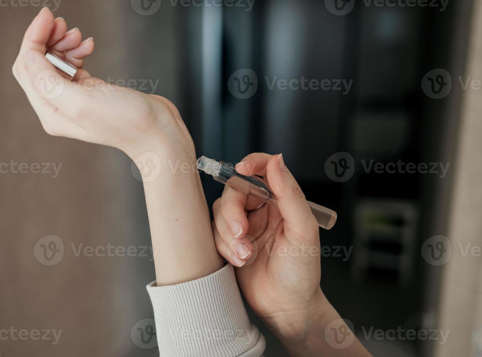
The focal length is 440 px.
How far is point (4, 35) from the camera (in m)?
0.429
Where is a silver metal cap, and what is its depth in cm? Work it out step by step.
Pixel: (62, 65)
Edges: (46, 53), (74, 75)
Size in pixels = √((74 − 46)² + (75 − 53)²) = 36 px
Real size ≈ 3.1 cm
Depth = focal length × real size ÷ size in pixels = 440 × 3.1 ÷ 36 = 37.9 cm
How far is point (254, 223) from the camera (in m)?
0.519
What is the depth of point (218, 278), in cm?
43.7
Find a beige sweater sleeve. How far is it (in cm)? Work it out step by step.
Pixel: (204, 319)
Edges: (153, 303), (262, 336)
Size in pixels = √((262 − 153)² + (336 − 303)²) = 114 px
Real size ≈ 11.1 cm
Depth = focal length × real size ÷ size in pixels = 440 × 11.1 ÷ 114 = 42.8 cm
